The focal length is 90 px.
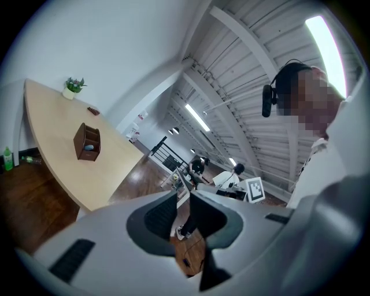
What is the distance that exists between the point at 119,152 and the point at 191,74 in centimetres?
202.2

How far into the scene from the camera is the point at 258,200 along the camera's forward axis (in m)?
0.166

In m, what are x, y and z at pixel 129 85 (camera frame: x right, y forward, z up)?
(-0.784, 0.935, 0.874)

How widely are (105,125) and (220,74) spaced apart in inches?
81.72

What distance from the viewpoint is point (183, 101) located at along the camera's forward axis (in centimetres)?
283.0

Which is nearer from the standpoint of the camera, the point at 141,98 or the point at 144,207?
the point at 144,207

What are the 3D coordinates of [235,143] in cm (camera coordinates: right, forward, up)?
(172.9, 282.3, 15.1)

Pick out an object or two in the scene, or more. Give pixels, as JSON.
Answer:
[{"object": "brown wooden organizer box", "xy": [87, 141]}, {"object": "potted plant", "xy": [73, 87]}]

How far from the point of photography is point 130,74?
802 millimetres

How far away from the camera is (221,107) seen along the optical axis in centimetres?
190.0

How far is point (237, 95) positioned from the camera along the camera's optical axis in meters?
1.512

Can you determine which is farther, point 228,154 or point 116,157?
point 228,154

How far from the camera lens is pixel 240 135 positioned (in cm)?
218.4

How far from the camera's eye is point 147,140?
10.629ft

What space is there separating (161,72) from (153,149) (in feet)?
8.416

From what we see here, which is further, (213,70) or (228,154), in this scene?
(228,154)

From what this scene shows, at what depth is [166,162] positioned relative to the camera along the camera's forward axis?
3276mm

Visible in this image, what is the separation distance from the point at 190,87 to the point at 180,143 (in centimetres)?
208.7
